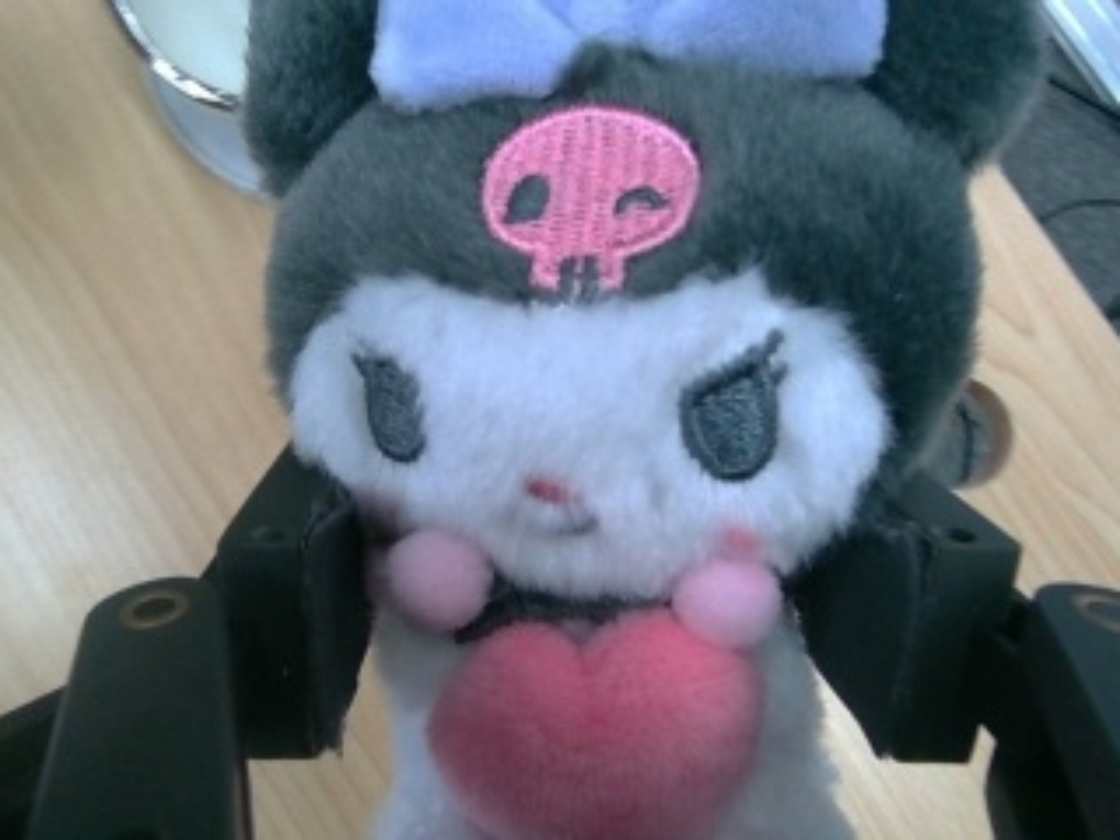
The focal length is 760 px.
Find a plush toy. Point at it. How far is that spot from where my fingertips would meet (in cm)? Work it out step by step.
Where the fingertips would meet: at (569, 463), depth ~ 11.2 cm
Plush toy: at (628, 260), depth ~ 6.8 cm
Forward = object depth - fingertip depth = 6.8 - 11.2 = -4.4 cm
Right of the fingertips ~ 0.2 cm
Down from the fingertips ~ -2.1 cm
Straight-line distance = sqrt(forward**2 + right**2 + down**2) = sqrt((-4.4)**2 + 0.2**2 + (-2.1)**2) = 4.9 cm
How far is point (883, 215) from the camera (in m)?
0.067
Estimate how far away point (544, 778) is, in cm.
7.2
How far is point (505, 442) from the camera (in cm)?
7.3
